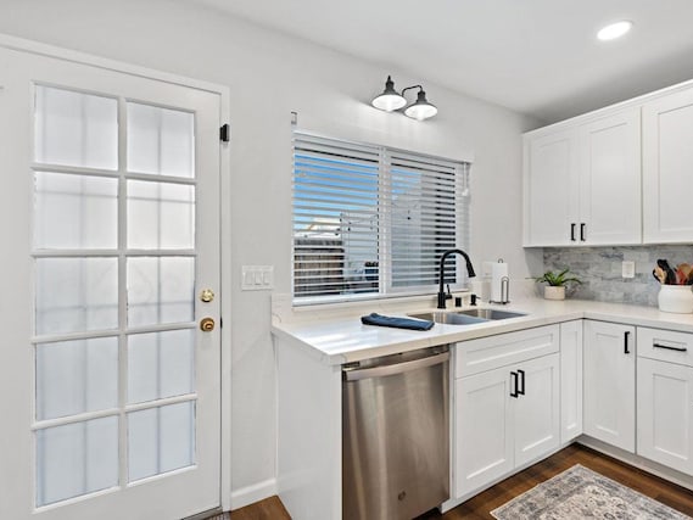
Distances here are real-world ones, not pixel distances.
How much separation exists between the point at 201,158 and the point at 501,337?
5.86ft

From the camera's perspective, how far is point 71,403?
1549 mm

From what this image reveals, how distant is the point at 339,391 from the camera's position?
4.84 ft

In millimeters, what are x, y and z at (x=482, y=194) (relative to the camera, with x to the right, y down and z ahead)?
(1091, -526, 2952)

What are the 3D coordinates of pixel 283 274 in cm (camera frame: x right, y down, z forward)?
(-35, 8, 205)

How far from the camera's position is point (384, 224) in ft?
8.12

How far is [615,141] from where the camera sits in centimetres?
257

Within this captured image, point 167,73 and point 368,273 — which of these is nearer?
point 167,73

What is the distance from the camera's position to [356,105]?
2295 mm

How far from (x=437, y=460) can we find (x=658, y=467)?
1.43 meters

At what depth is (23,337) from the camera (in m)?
1.47

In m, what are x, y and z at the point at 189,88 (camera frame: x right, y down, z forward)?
(-0.75, -0.82, 1.77)

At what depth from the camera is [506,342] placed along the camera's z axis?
1995mm

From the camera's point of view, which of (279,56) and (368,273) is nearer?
(279,56)

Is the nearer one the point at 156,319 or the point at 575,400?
the point at 156,319

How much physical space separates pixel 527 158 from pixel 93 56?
3.06m

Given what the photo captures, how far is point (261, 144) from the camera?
1977 mm

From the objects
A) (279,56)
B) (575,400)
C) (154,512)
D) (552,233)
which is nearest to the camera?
(154,512)

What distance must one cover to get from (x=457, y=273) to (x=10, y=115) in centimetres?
269

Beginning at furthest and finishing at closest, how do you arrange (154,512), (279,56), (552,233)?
(552,233), (279,56), (154,512)

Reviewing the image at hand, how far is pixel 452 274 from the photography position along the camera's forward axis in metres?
2.87

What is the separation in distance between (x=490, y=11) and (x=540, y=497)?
2533mm

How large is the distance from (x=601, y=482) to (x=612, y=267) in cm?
163
